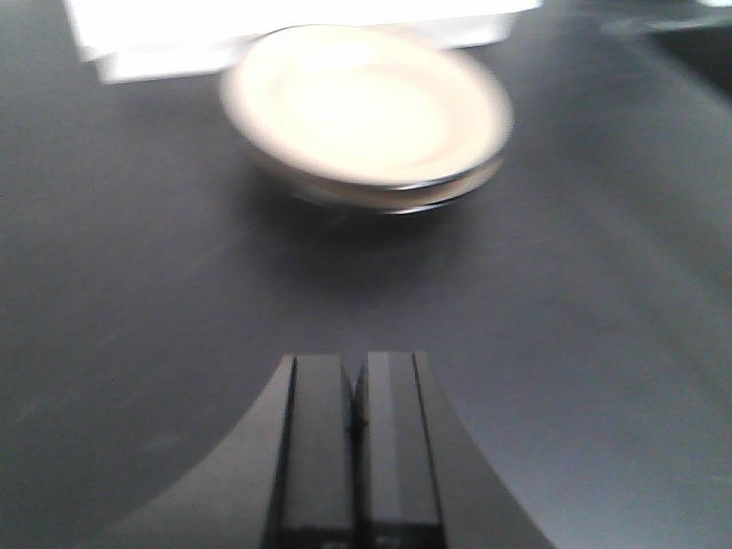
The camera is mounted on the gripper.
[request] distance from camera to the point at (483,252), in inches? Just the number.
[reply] 17.9
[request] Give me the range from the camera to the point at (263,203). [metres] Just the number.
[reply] 0.463
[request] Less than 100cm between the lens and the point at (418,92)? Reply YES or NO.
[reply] YES
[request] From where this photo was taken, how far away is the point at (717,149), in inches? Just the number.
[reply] 23.2
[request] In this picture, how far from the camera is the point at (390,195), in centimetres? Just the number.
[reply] 39.5
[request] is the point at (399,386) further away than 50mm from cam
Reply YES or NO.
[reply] YES
